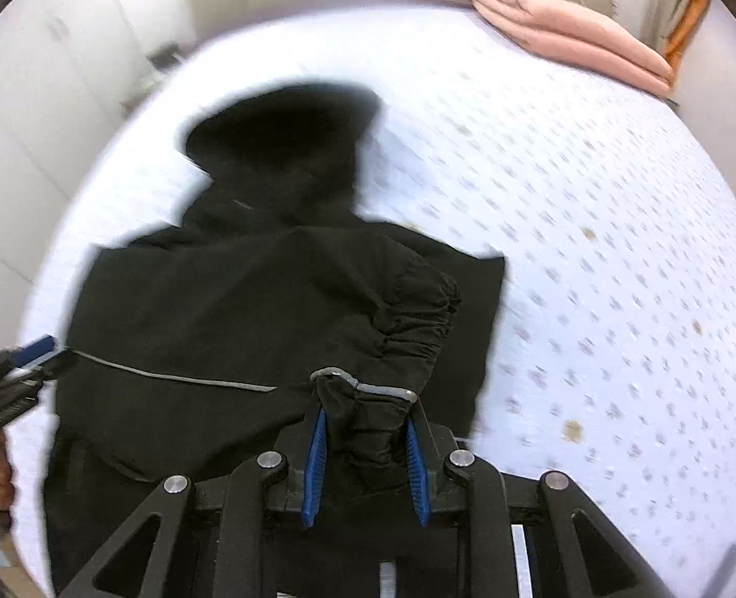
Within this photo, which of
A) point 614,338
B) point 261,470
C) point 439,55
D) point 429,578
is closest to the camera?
point 261,470

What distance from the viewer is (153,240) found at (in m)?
0.288

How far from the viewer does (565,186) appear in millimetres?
341

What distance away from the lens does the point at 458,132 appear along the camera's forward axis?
15.50 inches

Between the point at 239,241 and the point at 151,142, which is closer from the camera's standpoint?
the point at 239,241

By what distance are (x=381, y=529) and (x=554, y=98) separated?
0.738m

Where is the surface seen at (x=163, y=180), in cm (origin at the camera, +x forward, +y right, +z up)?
(40.3, -32.3, 19.6)

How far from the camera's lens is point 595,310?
262 mm

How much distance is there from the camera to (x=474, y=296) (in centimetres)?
21.6

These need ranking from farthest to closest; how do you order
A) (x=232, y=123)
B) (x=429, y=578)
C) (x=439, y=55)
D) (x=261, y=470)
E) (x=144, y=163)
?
(x=439, y=55) → (x=144, y=163) → (x=232, y=123) → (x=429, y=578) → (x=261, y=470)

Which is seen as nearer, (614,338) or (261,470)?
(261,470)

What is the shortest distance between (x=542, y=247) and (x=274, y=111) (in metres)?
0.340

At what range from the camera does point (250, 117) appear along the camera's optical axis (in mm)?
322

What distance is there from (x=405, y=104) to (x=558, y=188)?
0.267 metres

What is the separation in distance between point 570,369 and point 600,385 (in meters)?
0.039

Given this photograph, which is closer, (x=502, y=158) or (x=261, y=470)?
(x=261, y=470)

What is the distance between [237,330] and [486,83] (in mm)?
614

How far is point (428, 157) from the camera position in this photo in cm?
36.8

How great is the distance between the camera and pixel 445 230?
0.312 m

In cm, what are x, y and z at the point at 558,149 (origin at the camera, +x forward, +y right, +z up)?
(38.0, 29.0, 23.3)

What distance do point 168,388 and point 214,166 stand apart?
265 mm

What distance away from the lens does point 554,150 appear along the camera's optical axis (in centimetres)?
37.8

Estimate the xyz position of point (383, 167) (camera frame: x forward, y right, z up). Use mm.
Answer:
(360, 19, 159)
